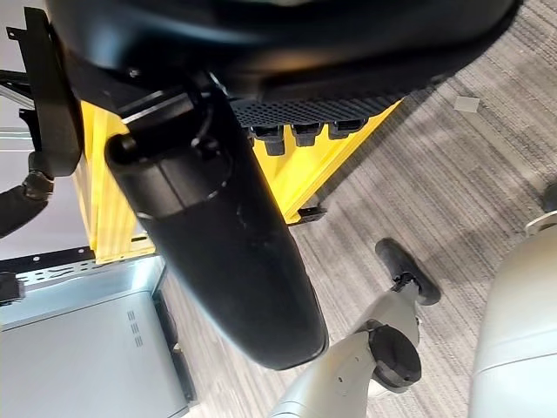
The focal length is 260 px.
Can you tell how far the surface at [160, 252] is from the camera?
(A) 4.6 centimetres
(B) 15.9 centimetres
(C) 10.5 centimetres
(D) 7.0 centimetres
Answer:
(D)
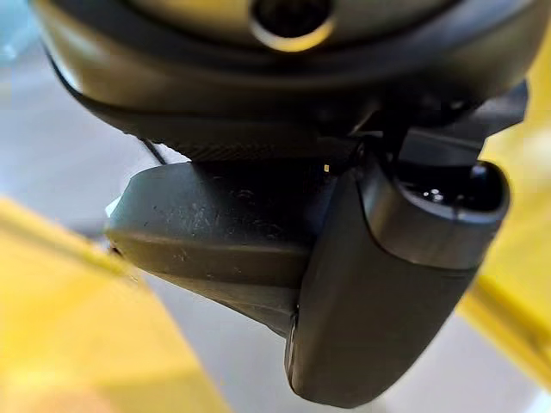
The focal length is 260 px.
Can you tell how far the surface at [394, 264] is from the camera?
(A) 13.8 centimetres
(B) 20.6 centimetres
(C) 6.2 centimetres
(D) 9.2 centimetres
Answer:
(C)
